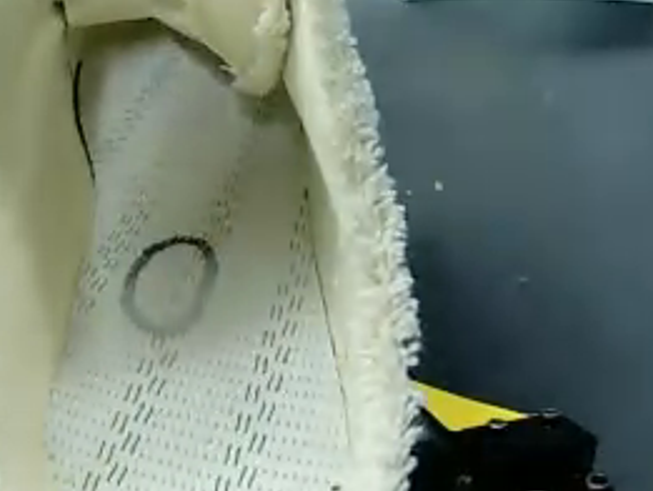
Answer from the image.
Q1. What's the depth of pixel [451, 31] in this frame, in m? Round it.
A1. Estimated at 0.27 m.

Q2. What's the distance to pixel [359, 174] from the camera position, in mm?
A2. Somewhere near 78 mm.

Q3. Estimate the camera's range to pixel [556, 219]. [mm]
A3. Roughly 174 mm from the viewpoint.

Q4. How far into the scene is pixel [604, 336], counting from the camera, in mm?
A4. The camera is 142 mm from pixel [604, 336].

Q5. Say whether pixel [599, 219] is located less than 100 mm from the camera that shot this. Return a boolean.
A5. False

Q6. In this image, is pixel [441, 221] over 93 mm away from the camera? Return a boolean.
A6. True

